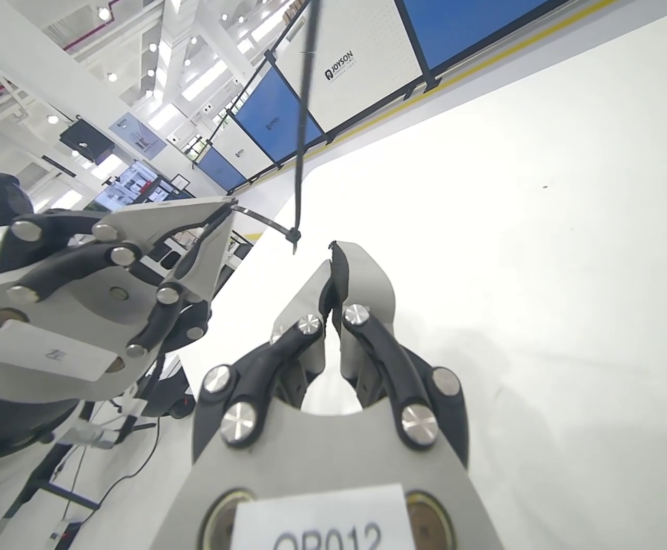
Between the spot at 164,152 and the spot at 333,15, the one more in the foreground is the spot at 333,15.
Looking through the camera, the spot at 259,149 is about 12 ft away.
Subtracting the depth of the spot at 545,182 from that of the spot at 351,32 gives 6 ft.
Checking the spot at 423,148 against the spot at 561,287, the one with less depth is the spot at 561,287.
The distance from the spot at 351,32 to the spot at 423,148 is 8 ft.
The real-world distance between the spot at 164,152 and the spot at 259,149 is approximately 7 ft.
